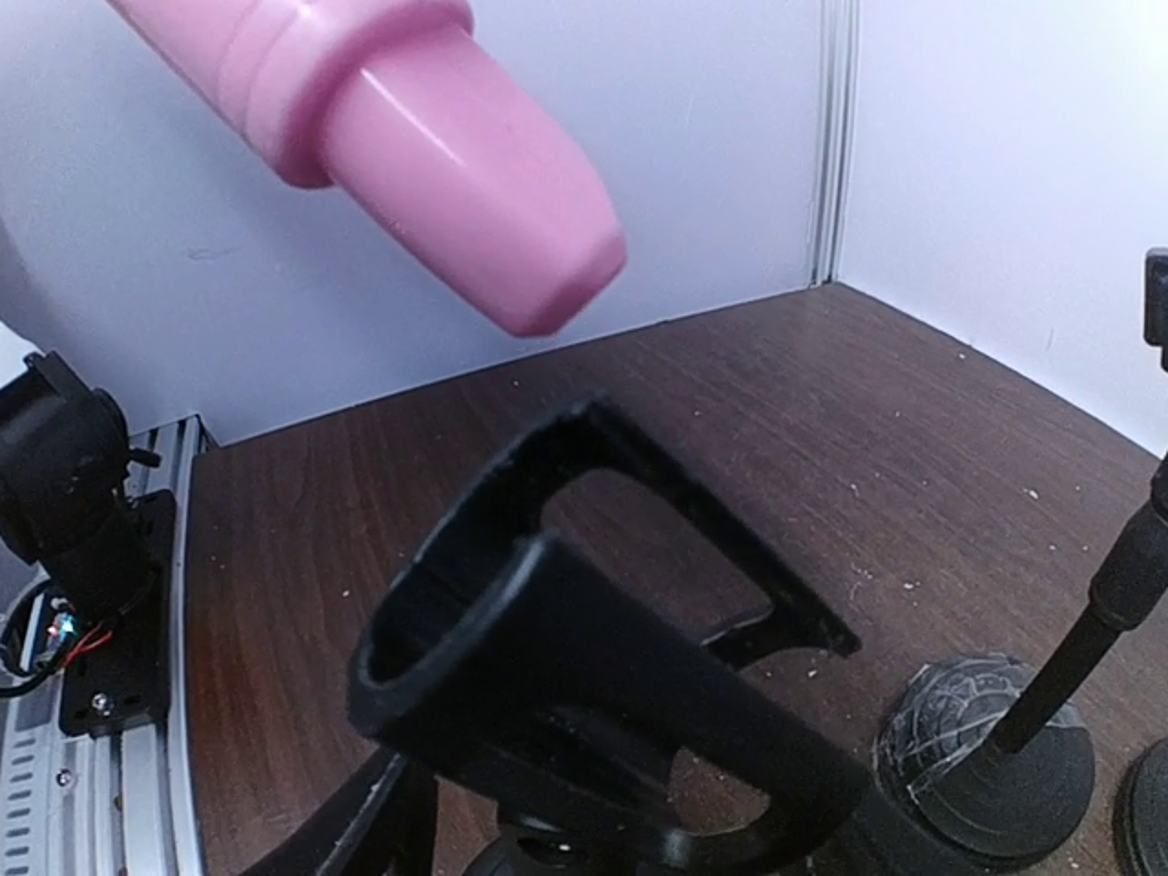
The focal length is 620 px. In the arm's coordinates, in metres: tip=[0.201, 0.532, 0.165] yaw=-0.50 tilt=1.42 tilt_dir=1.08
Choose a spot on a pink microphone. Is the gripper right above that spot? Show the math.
Pink microphone: pixel (375, 99)
Spot straight below the gripper: (603, 764)
Gap right in the picture ≈ -0.019 m
Gap up in the picture ≈ 0.012 m
Picture right, in the arm's axes = (cos(yaw), sin(yaw)) = (cos(-0.50), sin(-0.50)) = (0.878, -0.479)
Picture up, in the arm's axes = (-sin(yaw), cos(yaw)) = (0.479, 0.878)
Move = gap right · picture right + gap up · picture up = -0.019 · (0.878, -0.479) + 0.012 · (0.479, 0.878) = (-0.011, 0.020) m
New position = tip + move = (0.201, 0.532) + (-0.011, 0.020) = (0.190, 0.552) m
Distance to move = √((-0.011)² + 0.020²) = 0.023 m
Lined up (within 0.02 m)? 0.023 ≥ 0.02, so no
